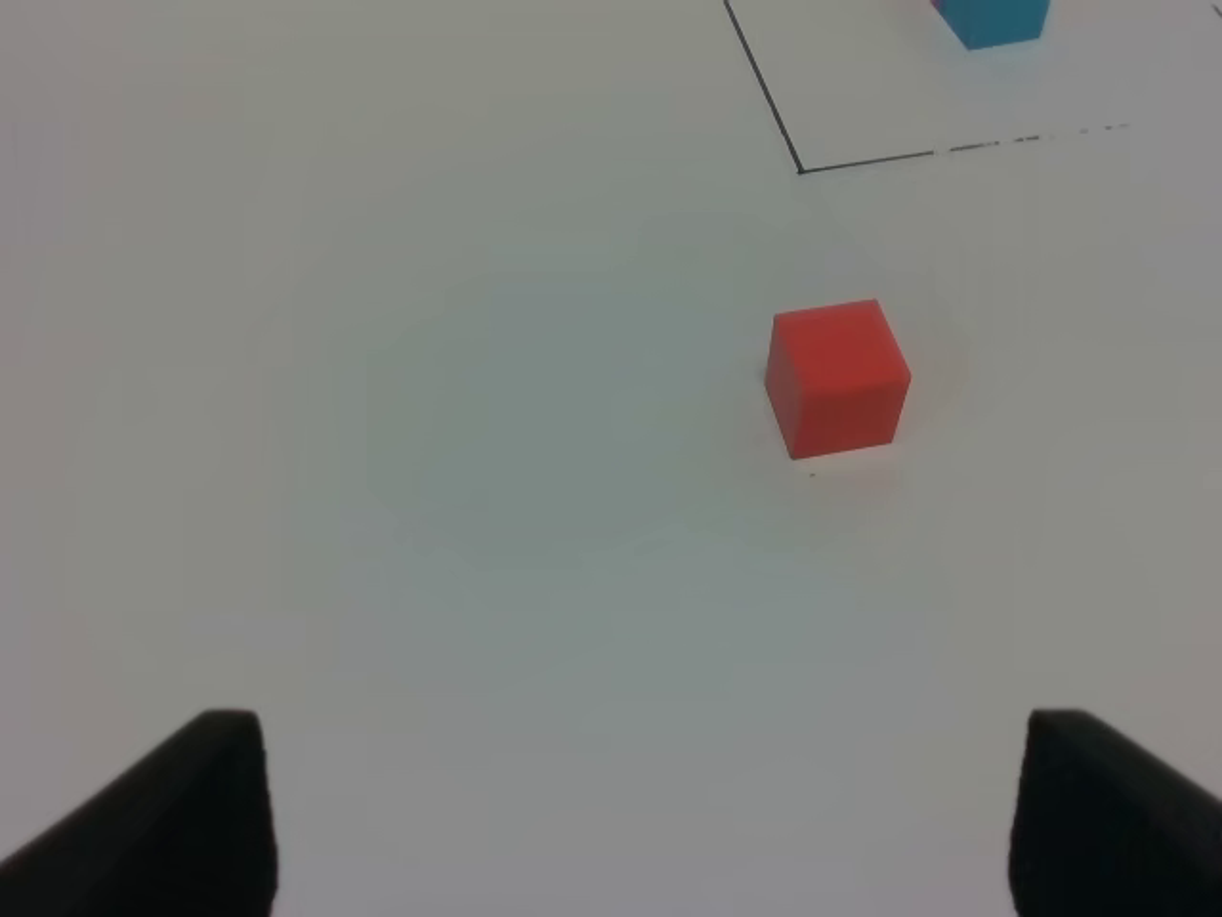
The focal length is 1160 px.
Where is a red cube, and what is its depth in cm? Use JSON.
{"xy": [839, 375], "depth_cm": 42.6}
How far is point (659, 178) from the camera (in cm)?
57.5
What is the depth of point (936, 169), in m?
0.57
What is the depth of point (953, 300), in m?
0.51
